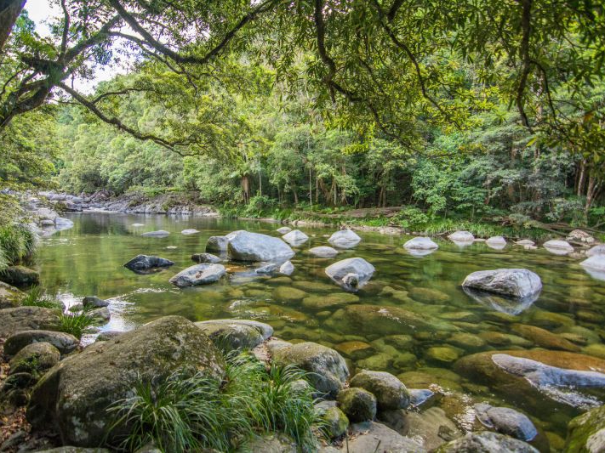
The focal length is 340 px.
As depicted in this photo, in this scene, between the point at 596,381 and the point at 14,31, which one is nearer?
the point at 596,381

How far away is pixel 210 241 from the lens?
13.5 meters

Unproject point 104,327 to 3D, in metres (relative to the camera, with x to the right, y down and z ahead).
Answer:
(-3.51, 1.79, 5.81)

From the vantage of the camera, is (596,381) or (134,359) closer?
(134,359)

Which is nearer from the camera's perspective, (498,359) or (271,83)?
(498,359)

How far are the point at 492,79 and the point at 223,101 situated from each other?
672 centimetres

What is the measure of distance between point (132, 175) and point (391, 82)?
48.9 meters

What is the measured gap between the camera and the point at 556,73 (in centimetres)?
249

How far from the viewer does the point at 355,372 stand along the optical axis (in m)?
4.70

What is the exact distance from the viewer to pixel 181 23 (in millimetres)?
6032

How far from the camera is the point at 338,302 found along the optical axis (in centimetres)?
763

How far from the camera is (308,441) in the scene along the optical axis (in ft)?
9.65

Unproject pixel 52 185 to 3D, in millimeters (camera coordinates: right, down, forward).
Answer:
(-6803, -1109, 8875)

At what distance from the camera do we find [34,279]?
8.64 metres

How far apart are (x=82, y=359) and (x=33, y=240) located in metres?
11.8

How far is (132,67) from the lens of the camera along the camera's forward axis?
7639 millimetres

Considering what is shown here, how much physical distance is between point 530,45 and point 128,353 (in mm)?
3903

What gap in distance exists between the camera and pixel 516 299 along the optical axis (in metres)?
8.22

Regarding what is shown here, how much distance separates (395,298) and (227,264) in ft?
18.9

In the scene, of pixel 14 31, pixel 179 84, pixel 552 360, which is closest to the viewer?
pixel 552 360

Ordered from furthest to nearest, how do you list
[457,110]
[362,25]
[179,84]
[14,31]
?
[179,84] > [14,31] > [457,110] > [362,25]

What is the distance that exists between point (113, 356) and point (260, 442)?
56.7 inches

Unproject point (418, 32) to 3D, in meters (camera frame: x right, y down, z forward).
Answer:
(1.13, -1.91, 3.34)
